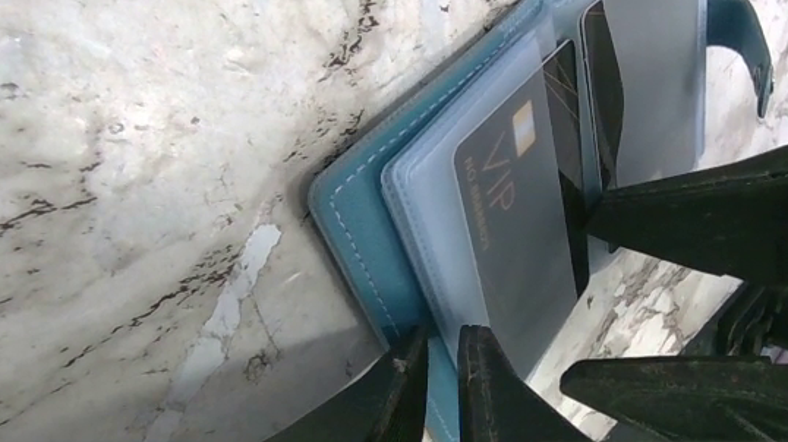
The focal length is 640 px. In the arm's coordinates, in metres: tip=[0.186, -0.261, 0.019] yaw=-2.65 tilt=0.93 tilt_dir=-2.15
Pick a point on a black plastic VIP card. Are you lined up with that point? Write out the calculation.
Black plastic VIP card: at (517, 157)
Where the gripper would land if lowered vertically: (408, 321)
Offset right in the image ≈ 0.027 m
Offset up in the image ≈ 0.038 m
Image right, in the arm's axes = (cos(yaw), sin(yaw)) = (cos(-2.65), sin(-2.65)) = (-0.882, -0.472)
Image up, in the arm's axes = (-sin(yaw), cos(yaw)) = (0.472, -0.882)
Move = offset right · image right + offset up · image up = 0.027 · (-0.882, -0.472) + 0.038 · (0.472, -0.882) = (-0.006, -0.046) m
Target = tip + move = (0.186, -0.261) + (-0.006, -0.046) = (0.180, -0.307) m
Length of the move = √((-0.006)² + (-0.046)²) = 0.046 m
Lined up (within 0.02 m)? 0.046 ≥ 0.02, so no
